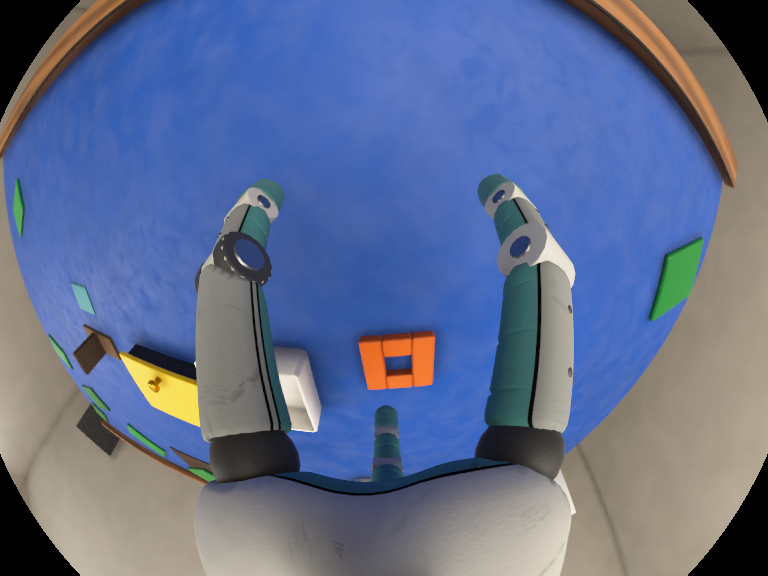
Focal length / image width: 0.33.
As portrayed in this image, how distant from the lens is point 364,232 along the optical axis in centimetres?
19.1

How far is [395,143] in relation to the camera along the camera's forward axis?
0.520 ft

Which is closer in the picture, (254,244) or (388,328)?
(254,244)

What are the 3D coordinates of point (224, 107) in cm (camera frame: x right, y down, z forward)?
(-12.6, -14.3, 13.5)

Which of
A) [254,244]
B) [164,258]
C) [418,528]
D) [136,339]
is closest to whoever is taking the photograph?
[418,528]

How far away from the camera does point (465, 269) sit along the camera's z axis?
20.7cm

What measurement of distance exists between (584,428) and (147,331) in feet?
2.91

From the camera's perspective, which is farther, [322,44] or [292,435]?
[292,435]

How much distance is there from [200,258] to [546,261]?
26.0 centimetres

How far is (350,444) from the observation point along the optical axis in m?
0.35

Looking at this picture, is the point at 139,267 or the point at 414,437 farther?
the point at 414,437

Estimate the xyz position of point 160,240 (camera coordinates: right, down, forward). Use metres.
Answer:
(-0.230, -0.049, 0.185)

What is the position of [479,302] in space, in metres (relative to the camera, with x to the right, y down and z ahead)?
(0.089, 0.013, 0.223)

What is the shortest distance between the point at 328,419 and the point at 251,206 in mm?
320

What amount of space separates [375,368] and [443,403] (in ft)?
0.40

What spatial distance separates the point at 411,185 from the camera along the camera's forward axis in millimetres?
173

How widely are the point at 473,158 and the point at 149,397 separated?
550 millimetres

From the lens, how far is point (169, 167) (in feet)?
0.50

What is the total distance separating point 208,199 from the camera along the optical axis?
171 millimetres

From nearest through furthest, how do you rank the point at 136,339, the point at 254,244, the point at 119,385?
the point at 254,244
the point at 136,339
the point at 119,385

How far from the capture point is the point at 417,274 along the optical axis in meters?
0.21

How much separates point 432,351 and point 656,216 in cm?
33.3

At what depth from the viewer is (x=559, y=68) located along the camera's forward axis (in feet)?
0.38
